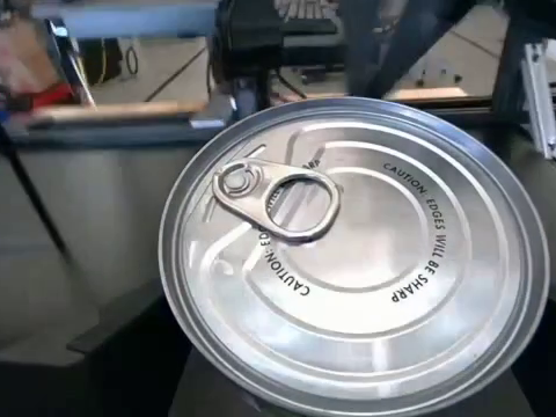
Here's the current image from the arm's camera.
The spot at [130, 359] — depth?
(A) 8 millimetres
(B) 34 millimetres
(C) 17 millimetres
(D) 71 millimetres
(D)
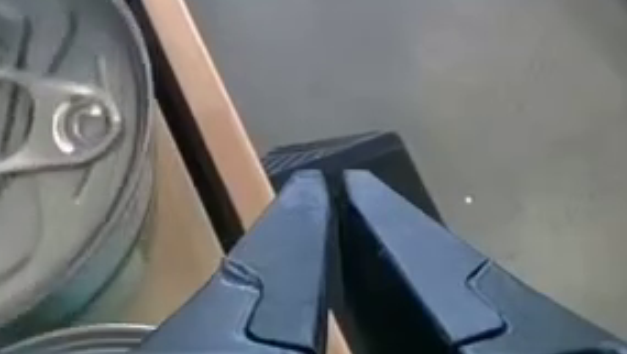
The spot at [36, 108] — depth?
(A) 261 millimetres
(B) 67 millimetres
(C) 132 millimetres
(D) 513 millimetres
(C)
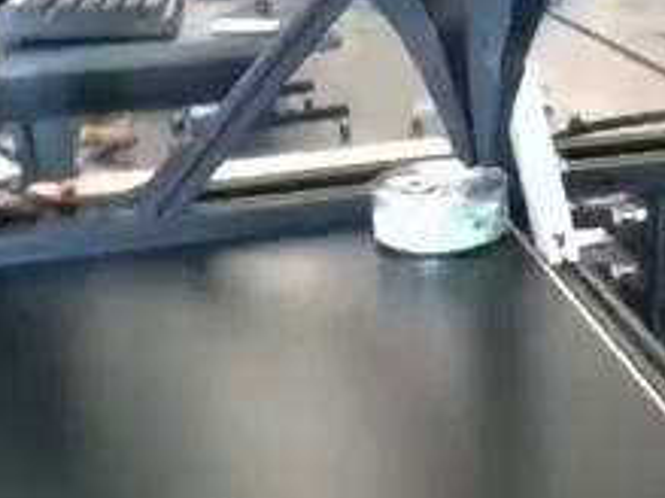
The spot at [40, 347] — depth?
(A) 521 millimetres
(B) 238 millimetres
(A)
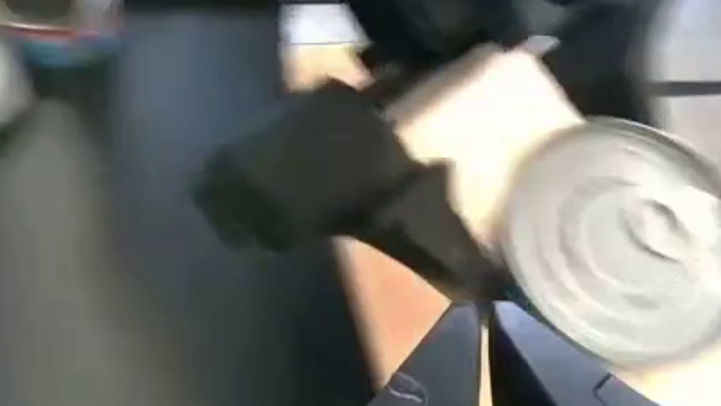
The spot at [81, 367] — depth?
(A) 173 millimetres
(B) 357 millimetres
(B)
